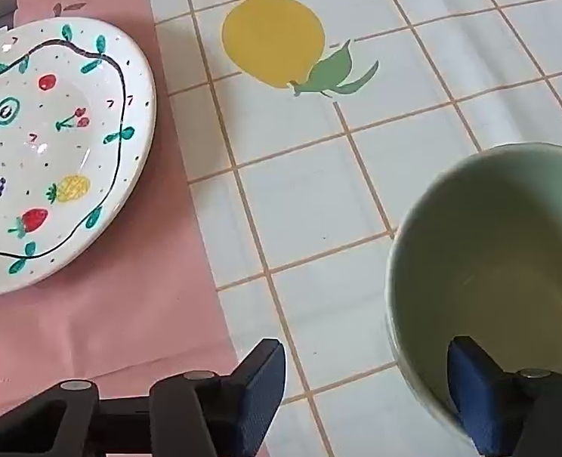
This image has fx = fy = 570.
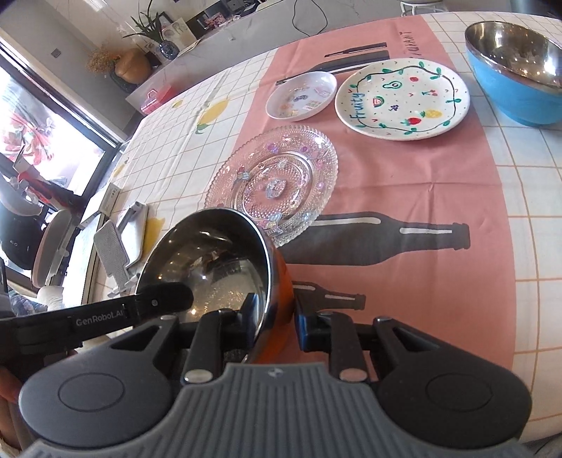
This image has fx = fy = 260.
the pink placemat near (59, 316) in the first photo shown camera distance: 21.4 cm
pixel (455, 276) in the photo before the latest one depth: 17.2 cm
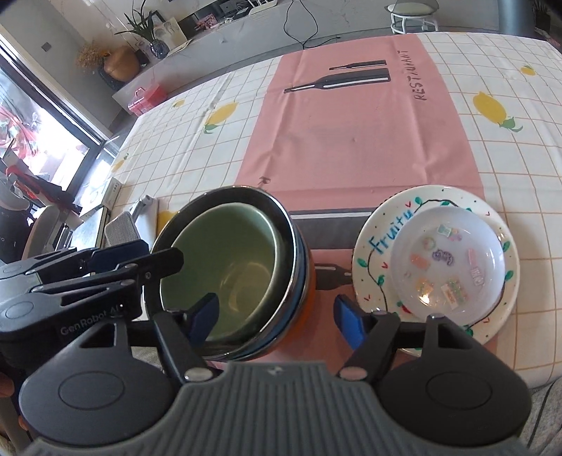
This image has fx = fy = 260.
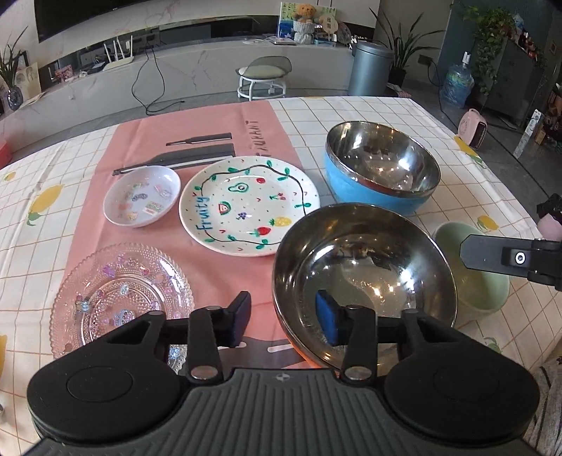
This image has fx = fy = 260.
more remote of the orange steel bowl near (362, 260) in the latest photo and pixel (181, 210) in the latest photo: Pixel (181, 210) in the latest photo
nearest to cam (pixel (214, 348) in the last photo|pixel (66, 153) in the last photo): Pixel (214, 348) in the last photo
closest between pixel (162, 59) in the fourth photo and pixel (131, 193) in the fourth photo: Pixel (131, 193) in the fourth photo
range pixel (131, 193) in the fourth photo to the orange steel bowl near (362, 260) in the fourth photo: 26.9 cm
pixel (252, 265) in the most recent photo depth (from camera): 23.6 cm
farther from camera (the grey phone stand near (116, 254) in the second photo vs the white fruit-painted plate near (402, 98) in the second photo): The grey phone stand
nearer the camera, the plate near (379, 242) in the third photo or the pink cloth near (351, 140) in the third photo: The plate
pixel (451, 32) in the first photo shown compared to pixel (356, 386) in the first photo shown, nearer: Pixel (356, 386) in the first photo shown
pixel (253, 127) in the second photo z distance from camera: 33.3 cm
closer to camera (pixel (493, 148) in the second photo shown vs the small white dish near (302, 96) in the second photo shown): Pixel (493, 148) in the second photo shown
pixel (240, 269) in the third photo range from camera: 18.8 cm
